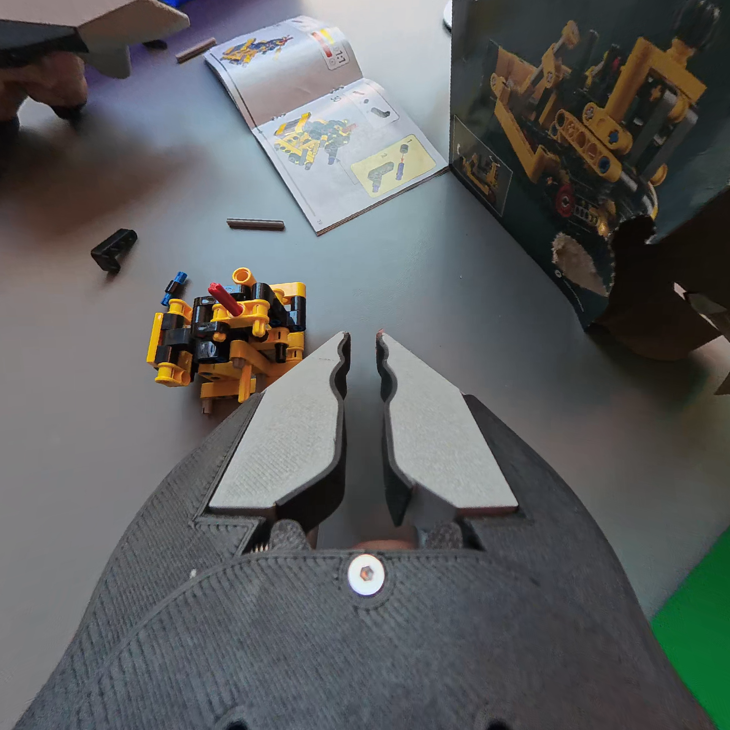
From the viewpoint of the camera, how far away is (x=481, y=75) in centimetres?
13.8

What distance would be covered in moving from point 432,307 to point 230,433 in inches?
5.11

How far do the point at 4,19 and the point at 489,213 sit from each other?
0.290 metres

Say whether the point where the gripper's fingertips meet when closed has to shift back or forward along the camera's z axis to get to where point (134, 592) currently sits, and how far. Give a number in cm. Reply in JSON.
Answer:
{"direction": "back", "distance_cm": 10.2}

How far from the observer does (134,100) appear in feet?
0.872

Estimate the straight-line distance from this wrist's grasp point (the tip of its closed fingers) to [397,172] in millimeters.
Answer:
131

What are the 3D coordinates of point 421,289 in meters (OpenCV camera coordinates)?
(0.033, -0.044, 0.179)

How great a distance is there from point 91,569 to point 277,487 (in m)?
0.151

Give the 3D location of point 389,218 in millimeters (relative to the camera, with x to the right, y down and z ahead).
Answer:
(16, -95, 199)

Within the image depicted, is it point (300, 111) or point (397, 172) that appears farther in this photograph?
point (300, 111)

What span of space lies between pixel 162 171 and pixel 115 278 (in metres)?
0.096

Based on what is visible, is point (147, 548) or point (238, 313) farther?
point (238, 313)

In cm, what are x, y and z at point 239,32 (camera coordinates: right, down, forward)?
(-11.8, -31.1, 28.6)

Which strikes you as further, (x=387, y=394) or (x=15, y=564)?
(x=15, y=564)

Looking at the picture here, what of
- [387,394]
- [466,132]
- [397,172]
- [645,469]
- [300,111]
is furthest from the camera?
[300,111]

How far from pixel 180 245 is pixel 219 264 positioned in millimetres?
35

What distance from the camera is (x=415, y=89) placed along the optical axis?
0.238 m

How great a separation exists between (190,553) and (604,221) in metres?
0.166

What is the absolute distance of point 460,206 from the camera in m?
0.196

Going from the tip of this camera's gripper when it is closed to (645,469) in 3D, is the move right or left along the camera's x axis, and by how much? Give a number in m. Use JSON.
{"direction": "right", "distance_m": 0.126}

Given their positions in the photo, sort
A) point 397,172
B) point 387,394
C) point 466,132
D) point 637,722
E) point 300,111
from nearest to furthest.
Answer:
point 637,722
point 387,394
point 466,132
point 397,172
point 300,111

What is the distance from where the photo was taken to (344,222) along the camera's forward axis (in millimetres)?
200

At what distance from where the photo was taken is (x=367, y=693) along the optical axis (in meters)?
0.039

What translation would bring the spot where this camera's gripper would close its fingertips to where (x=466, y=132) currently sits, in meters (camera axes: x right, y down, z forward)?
(0.057, -0.114, 0.016)

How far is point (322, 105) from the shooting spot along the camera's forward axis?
234 mm

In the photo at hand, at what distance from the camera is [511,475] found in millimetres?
71

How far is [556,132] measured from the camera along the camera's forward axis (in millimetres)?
119
